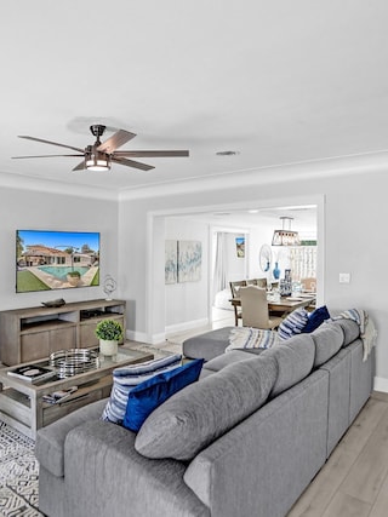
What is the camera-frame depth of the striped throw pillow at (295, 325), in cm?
391.0
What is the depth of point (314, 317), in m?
3.986
